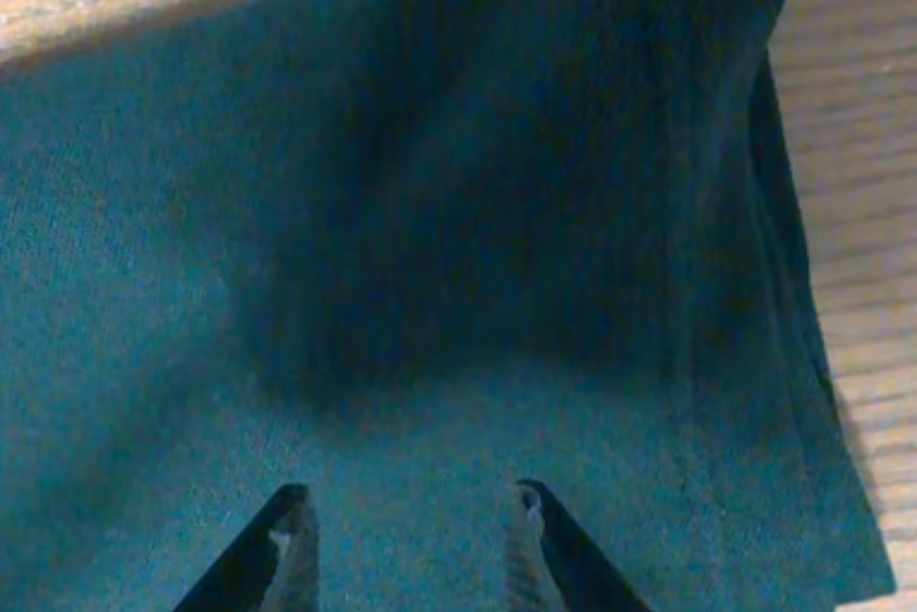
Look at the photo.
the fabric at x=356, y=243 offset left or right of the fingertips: left 0.4in
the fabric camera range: 5.3in
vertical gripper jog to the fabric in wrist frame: up 0.7in
